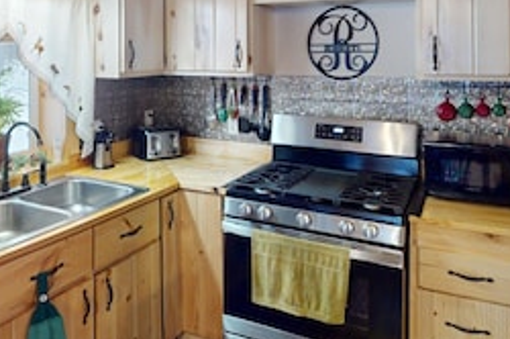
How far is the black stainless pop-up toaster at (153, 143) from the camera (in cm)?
305.3
